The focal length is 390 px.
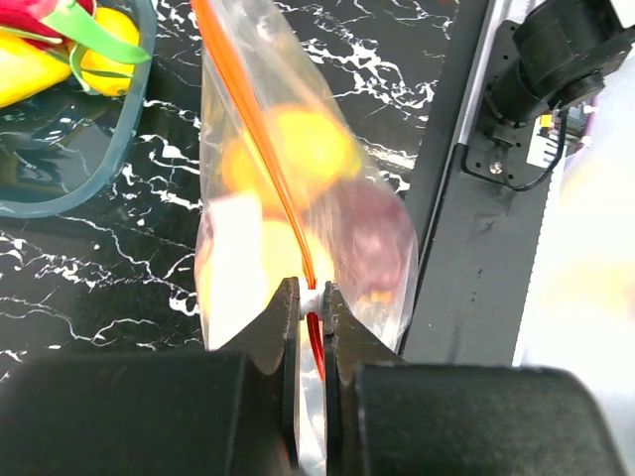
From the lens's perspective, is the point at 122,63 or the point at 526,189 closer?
the point at 122,63

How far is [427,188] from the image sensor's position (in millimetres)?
431

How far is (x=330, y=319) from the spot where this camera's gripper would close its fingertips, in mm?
44

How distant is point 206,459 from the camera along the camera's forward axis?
0.04 meters

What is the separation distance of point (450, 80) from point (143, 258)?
396 mm

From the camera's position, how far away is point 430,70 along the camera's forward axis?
0.45m

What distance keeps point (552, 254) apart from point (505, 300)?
80 millimetres

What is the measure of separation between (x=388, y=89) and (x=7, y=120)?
40.4 cm

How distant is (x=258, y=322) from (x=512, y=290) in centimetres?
39.6

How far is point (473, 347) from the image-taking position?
0.41 metres

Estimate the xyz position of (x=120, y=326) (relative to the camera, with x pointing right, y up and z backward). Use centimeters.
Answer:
(-19.5, -8.4, -37.7)

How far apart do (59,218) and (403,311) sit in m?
0.36

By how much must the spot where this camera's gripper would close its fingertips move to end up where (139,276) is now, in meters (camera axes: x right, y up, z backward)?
(-0.178, -0.015, -0.236)

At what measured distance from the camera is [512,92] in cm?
40.2

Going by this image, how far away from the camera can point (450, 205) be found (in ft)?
1.41

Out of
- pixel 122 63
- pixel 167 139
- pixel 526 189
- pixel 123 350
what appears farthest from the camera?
pixel 526 189

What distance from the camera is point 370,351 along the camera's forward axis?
84 millimetres

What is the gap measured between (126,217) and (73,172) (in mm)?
72

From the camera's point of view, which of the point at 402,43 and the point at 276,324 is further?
the point at 402,43

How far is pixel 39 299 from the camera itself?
37.2 centimetres

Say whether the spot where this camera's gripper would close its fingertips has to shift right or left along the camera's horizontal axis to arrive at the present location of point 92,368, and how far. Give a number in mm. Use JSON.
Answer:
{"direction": "left", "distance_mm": 18}

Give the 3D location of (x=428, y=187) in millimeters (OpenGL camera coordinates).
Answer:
(122, 60, -432)

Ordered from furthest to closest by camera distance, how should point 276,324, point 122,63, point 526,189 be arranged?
point 526,189, point 122,63, point 276,324

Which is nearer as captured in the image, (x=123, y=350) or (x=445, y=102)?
(x=123, y=350)

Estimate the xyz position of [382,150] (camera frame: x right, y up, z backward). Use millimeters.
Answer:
(71, 102, -431)

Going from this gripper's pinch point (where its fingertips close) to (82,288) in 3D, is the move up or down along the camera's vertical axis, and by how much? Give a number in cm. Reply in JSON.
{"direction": "down", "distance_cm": 2.7}

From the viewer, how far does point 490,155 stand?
17.17 inches
